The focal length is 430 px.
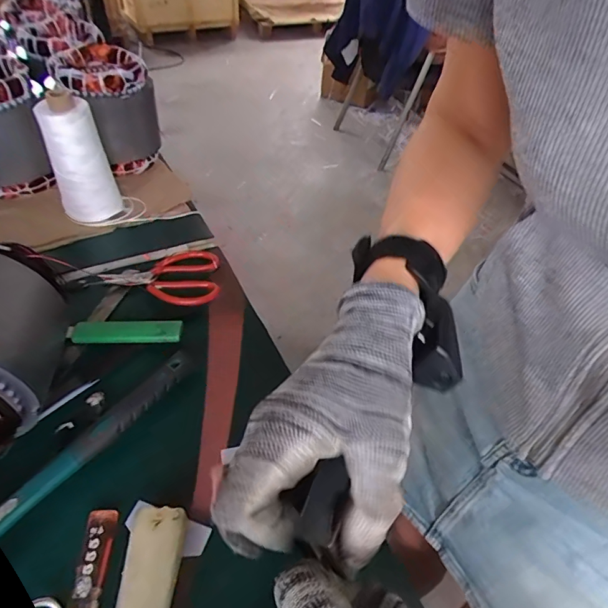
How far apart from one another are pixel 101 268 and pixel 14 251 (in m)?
0.180

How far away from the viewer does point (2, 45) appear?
640mm

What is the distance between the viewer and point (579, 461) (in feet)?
0.943

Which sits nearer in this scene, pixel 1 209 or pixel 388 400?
pixel 388 400

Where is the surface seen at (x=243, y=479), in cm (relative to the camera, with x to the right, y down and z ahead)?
(-2.5, 7.3, 17.8)

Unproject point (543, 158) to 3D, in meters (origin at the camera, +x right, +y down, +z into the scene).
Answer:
(0.106, -0.065, 0.191)

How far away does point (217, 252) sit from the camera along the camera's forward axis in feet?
1.956

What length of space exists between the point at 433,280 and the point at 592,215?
91 millimetres

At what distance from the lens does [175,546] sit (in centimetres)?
32.8

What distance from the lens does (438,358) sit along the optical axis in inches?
10.47

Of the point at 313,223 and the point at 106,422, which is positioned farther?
the point at 313,223

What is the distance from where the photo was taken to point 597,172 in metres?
0.170

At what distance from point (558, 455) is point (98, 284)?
0.505 meters

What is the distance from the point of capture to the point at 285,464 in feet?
0.599

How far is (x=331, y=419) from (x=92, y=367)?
0.351 meters

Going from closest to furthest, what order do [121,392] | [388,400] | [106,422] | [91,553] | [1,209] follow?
[388,400], [91,553], [106,422], [121,392], [1,209]

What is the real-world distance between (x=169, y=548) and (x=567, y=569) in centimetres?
31.2

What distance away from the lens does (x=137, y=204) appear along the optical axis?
0.636m

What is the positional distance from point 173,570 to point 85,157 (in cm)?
48.7

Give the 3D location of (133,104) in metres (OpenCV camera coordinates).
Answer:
(-0.287, -0.336, 0.723)

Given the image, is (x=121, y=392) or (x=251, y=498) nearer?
(x=251, y=498)

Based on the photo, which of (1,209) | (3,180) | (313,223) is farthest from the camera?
(313,223)

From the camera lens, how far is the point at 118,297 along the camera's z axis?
53.3 cm
